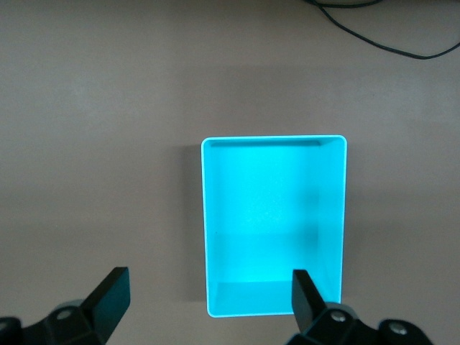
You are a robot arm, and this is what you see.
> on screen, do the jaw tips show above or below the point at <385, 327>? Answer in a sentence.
The jaw tips appear above the point at <385, 327> in the image.
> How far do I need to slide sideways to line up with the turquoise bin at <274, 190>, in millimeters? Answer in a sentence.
The lateral move that lines the hand up with the turquoise bin at <274, 190> is 99 millimeters to the right.
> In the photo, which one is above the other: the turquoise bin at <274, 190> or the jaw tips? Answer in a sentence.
The turquoise bin at <274, 190> appears above the jaw tips in the photo.
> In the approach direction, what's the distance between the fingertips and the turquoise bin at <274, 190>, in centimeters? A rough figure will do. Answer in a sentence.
In the gripper's forward direction, the gap from the tips to the turquoise bin at <274, 190> measures 39 centimeters.
